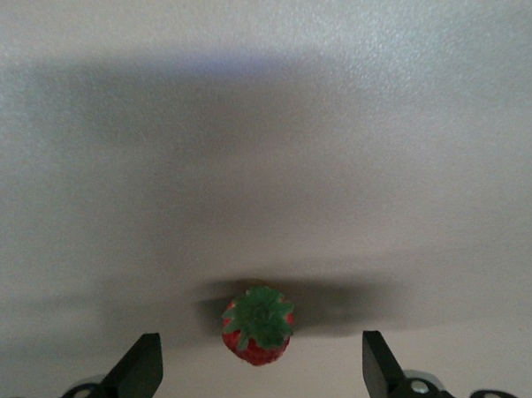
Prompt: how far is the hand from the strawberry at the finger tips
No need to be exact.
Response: Approx. 28 millimeters

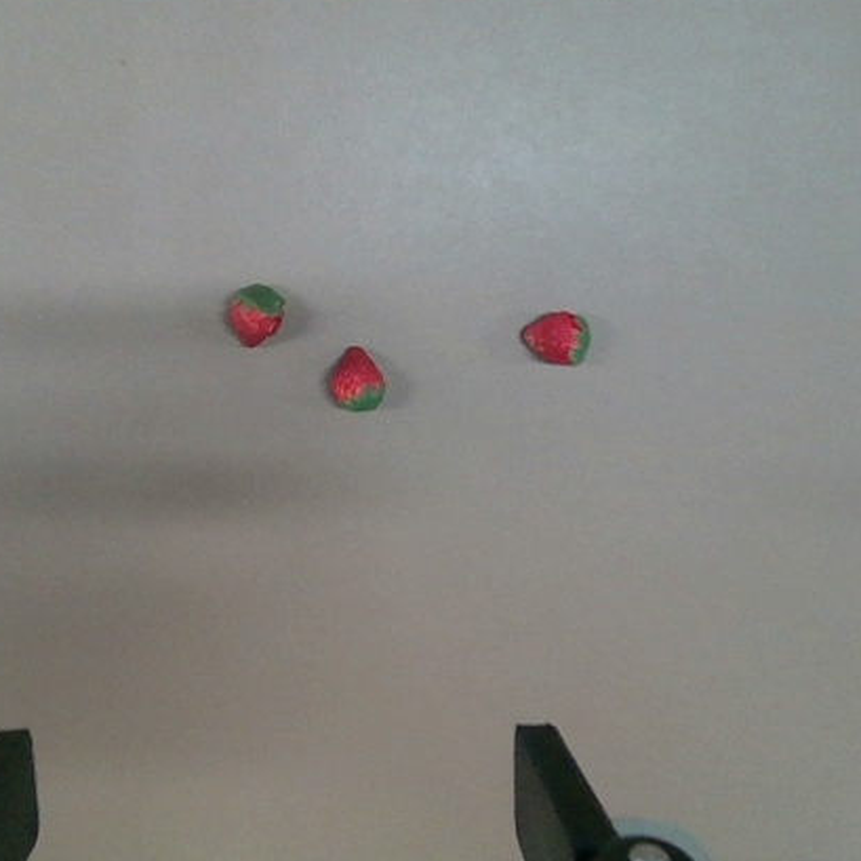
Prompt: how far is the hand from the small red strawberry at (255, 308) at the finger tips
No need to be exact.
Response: Approx. 330 millimeters

